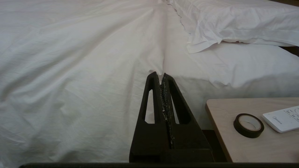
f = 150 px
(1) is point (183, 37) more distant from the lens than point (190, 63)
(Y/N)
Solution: Y.
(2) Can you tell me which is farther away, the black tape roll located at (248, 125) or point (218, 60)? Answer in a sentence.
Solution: The more distant is point (218, 60).
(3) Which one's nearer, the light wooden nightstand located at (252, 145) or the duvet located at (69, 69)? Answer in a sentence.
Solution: That's the light wooden nightstand.
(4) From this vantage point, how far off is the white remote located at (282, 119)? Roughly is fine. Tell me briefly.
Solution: 34 centimeters, roughly.
